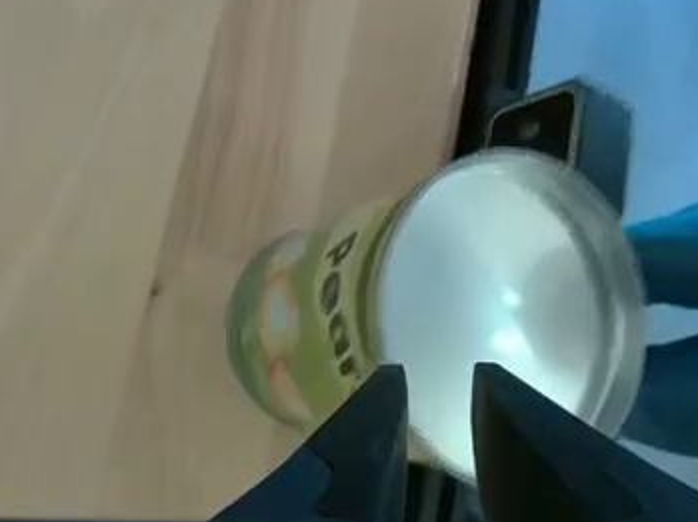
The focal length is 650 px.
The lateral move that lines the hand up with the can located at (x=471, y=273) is 1 centimeter to the right.
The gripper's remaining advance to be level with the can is 2 centimeters.
